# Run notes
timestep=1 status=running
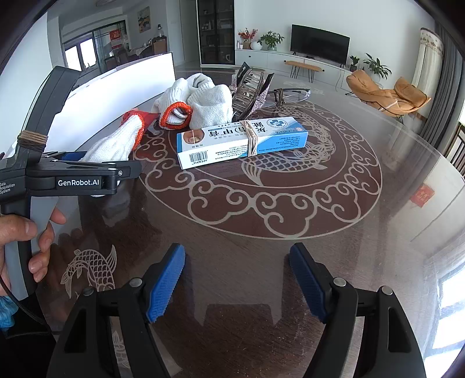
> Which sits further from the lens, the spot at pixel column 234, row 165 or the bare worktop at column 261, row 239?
the spot at pixel column 234, row 165
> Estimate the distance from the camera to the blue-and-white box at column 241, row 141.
163 millimetres
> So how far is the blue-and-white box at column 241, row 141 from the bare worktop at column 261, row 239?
92 millimetres
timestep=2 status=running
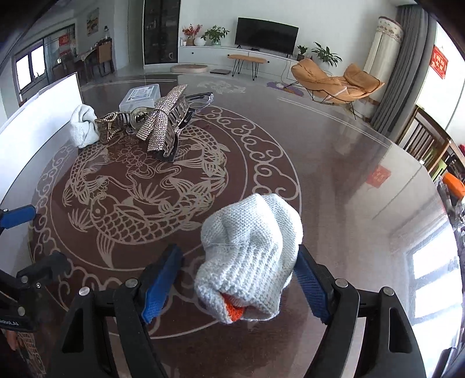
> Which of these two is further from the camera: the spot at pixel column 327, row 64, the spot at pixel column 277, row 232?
the spot at pixel column 327, row 64
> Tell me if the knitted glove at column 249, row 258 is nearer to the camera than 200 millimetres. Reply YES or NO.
YES
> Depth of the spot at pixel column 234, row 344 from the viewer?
89 millimetres
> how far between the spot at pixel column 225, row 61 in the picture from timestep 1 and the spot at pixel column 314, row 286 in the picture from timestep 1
3532 millimetres
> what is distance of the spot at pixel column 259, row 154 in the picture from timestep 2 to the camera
203 millimetres
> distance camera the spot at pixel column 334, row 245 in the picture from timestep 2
141 millimetres
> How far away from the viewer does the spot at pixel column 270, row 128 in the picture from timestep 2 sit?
245 millimetres
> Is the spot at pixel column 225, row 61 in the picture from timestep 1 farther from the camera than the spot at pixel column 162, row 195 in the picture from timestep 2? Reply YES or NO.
YES
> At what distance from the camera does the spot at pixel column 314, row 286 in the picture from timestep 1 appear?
72 millimetres
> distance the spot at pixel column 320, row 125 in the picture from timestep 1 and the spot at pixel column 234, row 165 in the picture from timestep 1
163 millimetres
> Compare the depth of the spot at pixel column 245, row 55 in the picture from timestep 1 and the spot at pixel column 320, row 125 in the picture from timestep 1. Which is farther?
the spot at pixel column 245, row 55 in the picture from timestep 1
